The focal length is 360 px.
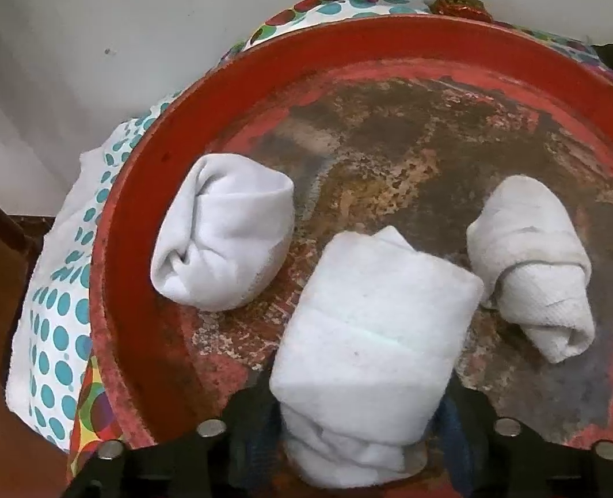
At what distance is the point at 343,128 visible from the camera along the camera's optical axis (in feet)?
0.670

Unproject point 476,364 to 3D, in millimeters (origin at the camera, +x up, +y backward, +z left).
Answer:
(-44, -119, -64)

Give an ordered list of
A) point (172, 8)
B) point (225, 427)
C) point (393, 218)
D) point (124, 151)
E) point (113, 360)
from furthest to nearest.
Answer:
point (124, 151), point (172, 8), point (393, 218), point (113, 360), point (225, 427)

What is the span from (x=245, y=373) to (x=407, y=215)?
10.1 centimetres

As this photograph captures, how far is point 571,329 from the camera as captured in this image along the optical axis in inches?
3.80

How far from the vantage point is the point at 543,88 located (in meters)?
0.201

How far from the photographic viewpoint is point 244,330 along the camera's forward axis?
14.5 cm

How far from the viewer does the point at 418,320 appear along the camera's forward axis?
0.279 ft

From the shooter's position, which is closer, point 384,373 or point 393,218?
point 384,373

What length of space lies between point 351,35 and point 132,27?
37.9 centimetres

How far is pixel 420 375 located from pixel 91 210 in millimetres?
506

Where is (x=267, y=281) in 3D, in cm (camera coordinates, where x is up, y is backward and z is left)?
(-1.3, -14.4, 1.6)

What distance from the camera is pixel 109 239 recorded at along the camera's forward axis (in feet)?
0.452

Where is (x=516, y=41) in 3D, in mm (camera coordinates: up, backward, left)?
(156, -193, -145)

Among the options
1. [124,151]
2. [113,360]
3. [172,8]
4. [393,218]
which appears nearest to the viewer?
[113,360]

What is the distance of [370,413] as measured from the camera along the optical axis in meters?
0.082

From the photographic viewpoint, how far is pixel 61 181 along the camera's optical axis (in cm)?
81.2

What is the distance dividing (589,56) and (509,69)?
0.152 m

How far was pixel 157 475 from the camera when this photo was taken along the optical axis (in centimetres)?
6.5

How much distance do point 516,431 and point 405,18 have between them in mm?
264

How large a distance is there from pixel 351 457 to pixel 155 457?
2.07 inches

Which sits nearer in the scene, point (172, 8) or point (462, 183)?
point (462, 183)

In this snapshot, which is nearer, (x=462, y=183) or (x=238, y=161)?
(x=238, y=161)
